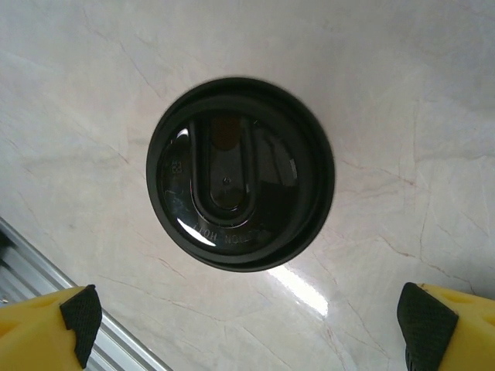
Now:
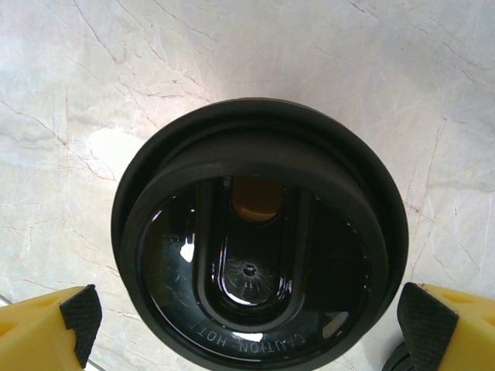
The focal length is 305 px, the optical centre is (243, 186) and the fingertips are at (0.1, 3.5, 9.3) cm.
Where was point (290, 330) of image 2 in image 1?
[255, 223]
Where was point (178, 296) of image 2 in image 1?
[183, 205]
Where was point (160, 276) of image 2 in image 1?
[172, 192]
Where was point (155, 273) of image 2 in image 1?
[170, 190]
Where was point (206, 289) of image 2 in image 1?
[199, 194]
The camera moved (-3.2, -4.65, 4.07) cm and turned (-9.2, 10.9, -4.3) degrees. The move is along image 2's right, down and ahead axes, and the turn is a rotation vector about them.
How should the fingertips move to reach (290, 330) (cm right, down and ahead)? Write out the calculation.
Same point in image 1: (255, 223)
Lens distortion: small
Without the rotation = (255, 223) rotated by (9.2, -10.9, 4.3) degrees = (196, 172)
Parallax in y = 172 − 330 = -158 px
Pixels from centre = 172 − 186 = -14 px
Depth = (focal length × move down − pixels from centre × move ahead) ÷ parallax = (305 × (-4.65) − (-14) × 4.07) ÷ (-158) = (-1418.25 − (-56.98)) ÷ (-158) = -1361.27 ÷ (-158) = 8.6 cm
Right of the camera = (x − centre x) × depth ÷ focal length = (290 − 243) × 8.6 ÷ 305 = 1.3 cm
Down from the camera = (y − centre y) × depth ÷ focal length = (330 − 186) × 8.6 ÷ 305 = 4.1 cm
From the fingertips = (right, down, depth) − fingertips = (1.3, 4.1, 8.6) − (0.1, 3.5, 9.3) = (1.2, 0.6, -0.7) cm
Is that point where the fingertips would close? yes
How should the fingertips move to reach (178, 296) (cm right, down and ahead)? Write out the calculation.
Same point in image 1: (183, 205)
Lens distortion: small
Without the rotation = (183, 205) rotated by (9.2, -10.9, 4.3) degrees = (120, 148)
Parallax in y = 148 − 296 = -148 px
Pixels from centre = 148 − 186 = -38 px
Depth = (focal length × move down − pixels from centre × move ahead) ÷ parallax = (305 × (-4.65) − (-38) × 4.07) ÷ (-148) = (-1418.25 − (-154.66)) ÷ (-148) = -1263.59 ÷ (-148) = 8.5 cm
Right of the camera = (x − centre x) × depth ÷ focal length = (178 − 243) × 8.5 ÷ 305 = -1.8 cm
Down from the camera = (y − centre y) × depth ÷ focal length = (296 − 186) × 8.5 ÷ 305 = 3.1 cm
From the fingertips = (right, down, depth) − fingertips = (-1.8, 3.1, 8.5) − (0.1, 3.5, 9.3) = (-1.9, -0.4, -0.8) cm
Is that point where the fingertips would close? yes
